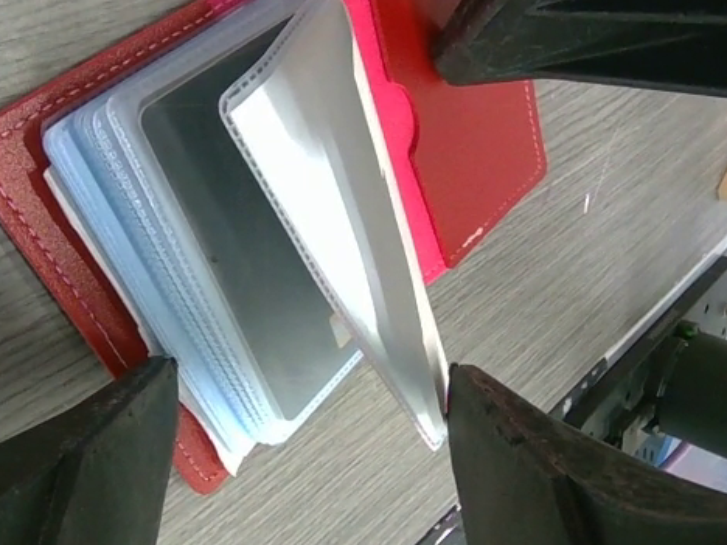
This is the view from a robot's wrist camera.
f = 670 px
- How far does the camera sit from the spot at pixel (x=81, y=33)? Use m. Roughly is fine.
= 0.12
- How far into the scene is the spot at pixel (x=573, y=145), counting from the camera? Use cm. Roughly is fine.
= 27
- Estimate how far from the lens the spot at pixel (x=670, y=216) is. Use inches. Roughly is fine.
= 14
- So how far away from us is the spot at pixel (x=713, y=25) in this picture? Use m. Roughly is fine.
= 0.15
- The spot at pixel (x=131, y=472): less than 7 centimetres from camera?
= No.
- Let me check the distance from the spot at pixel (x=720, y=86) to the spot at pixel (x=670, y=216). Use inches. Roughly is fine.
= 9
